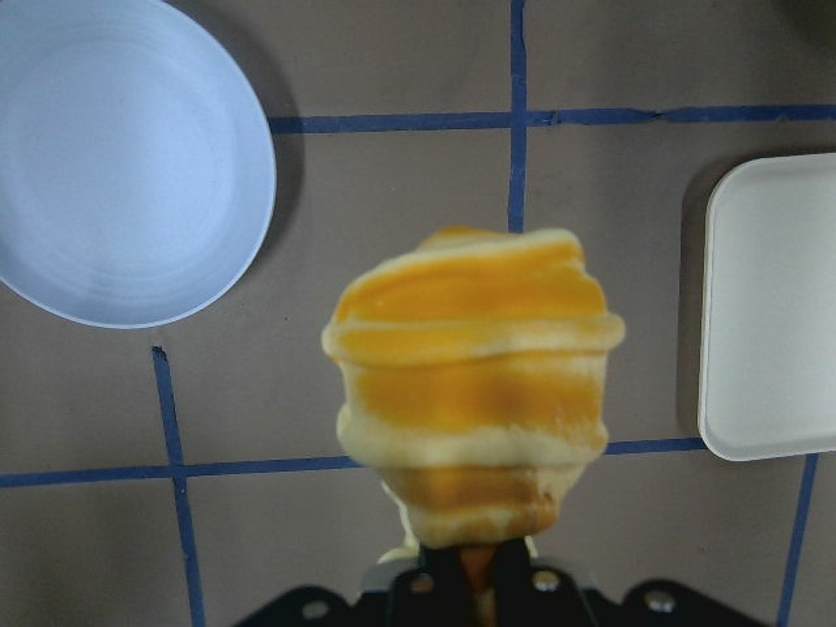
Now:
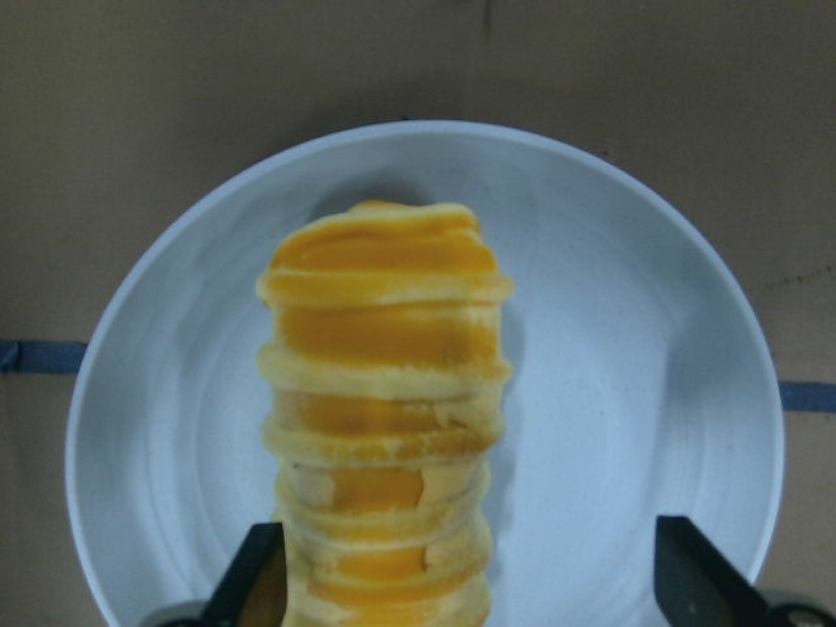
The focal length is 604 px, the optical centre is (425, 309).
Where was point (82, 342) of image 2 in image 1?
out of view
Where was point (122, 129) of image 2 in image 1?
out of view
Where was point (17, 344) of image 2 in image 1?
out of view
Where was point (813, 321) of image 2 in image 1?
[308, 81]
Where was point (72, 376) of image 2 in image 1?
out of view
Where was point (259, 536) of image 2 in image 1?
on the gripper
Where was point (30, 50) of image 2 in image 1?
out of view
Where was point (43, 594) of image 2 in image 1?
out of view
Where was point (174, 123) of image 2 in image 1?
out of view
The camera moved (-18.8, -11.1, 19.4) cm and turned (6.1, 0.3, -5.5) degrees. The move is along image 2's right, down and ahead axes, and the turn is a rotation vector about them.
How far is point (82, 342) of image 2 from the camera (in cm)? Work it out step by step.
Same point in image 1: out of view, so can't triangulate
Depth by eye ≈ 18.7 cm
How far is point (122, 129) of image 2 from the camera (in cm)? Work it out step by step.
Same point in image 1: out of view, so can't triangulate
Depth by eye ≈ 17.7 cm
